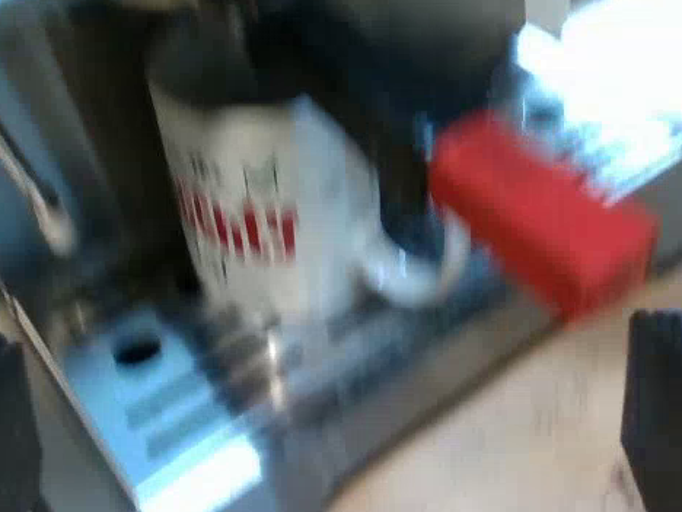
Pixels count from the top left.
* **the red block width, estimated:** 0.025 m
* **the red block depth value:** 0.175 m
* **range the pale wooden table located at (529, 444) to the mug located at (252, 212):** 0.152 m
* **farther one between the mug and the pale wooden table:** the pale wooden table
